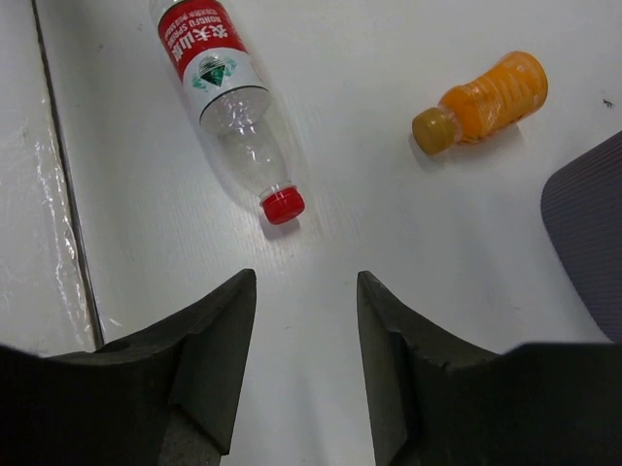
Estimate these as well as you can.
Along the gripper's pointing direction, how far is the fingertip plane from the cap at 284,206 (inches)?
I'd say 4.8 inches.

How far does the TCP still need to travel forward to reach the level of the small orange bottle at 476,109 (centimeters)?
21.4 centimeters.

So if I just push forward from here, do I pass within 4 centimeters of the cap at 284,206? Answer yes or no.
no

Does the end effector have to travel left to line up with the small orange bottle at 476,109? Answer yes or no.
no

